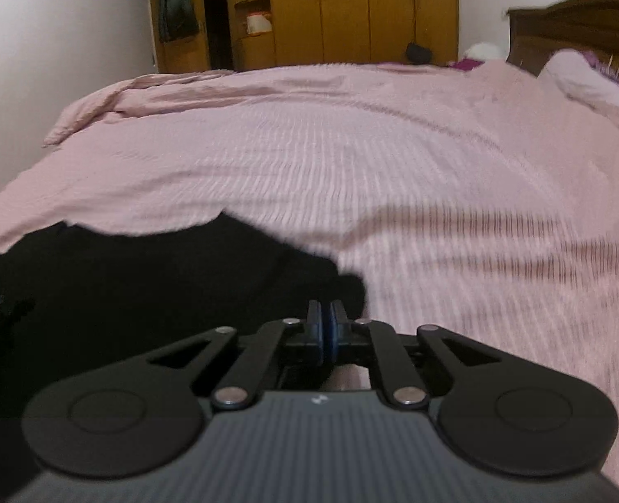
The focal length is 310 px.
Input: For this image, determine the depth of point 81,347. (in inches) Number only.
Output: 7.1
Input: the depth at point 399,53 in inches? Number only.
Output: 87.3
Input: Work out how far point 228,7 is from the camera's viewpoint. (in inches) Number only.
Output: 94.9
Input: How far is point 519,298 from where the picture was taken in inches? Number only.
Output: 7.6
Input: Which one is less deep in the scene, point 255,60 or point 457,432?
Output: point 457,432
Input: Depth estimate for point 538,318, please. (in inches) Number only.
Output: 6.9
